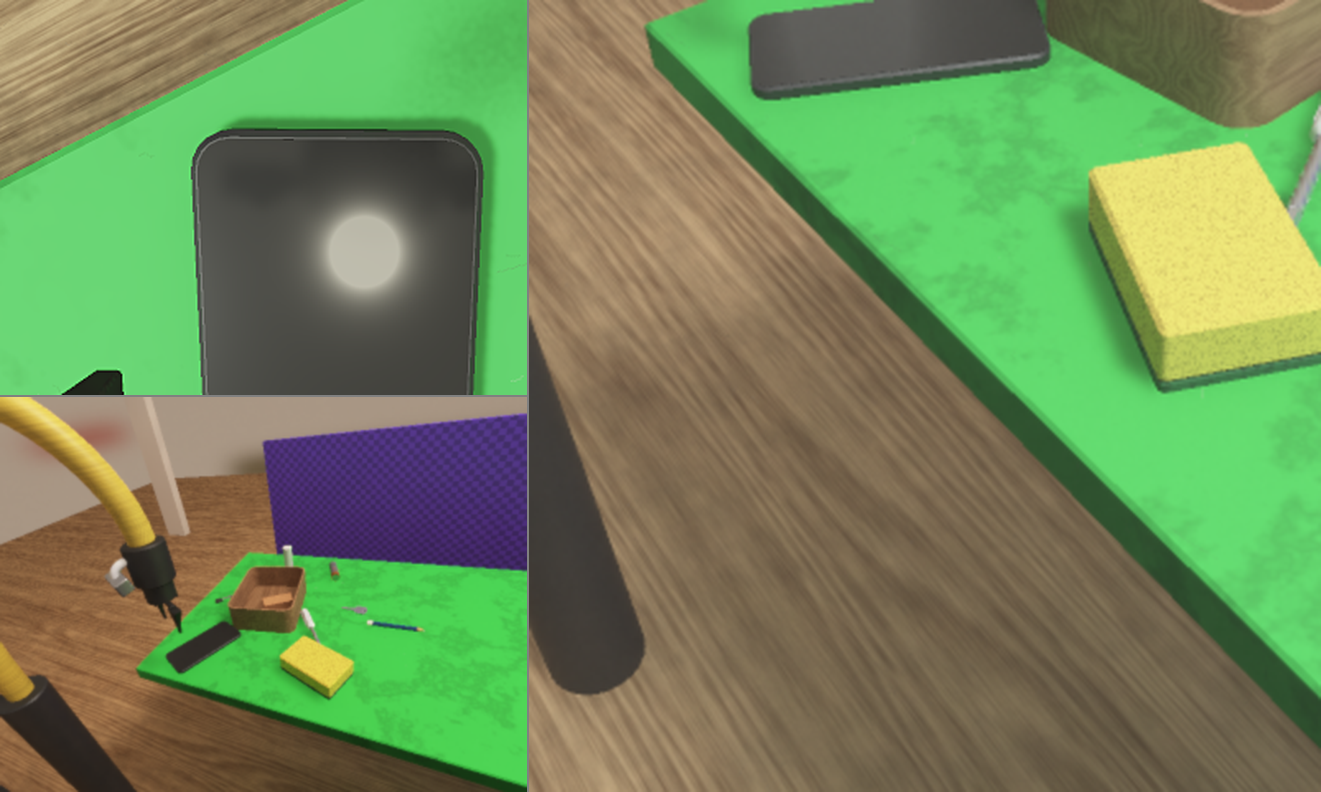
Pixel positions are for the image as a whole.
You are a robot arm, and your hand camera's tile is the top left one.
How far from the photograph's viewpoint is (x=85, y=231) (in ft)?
0.672

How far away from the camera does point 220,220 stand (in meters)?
0.190

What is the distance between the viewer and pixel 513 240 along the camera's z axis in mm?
188

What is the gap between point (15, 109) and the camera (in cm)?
91.9

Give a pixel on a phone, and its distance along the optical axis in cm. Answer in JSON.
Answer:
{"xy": [336, 286], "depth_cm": 18.9}

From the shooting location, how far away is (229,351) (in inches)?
7.73

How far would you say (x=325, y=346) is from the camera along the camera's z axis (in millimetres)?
192

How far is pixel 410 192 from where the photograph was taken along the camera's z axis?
0.181 metres

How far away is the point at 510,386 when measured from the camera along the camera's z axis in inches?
7.68
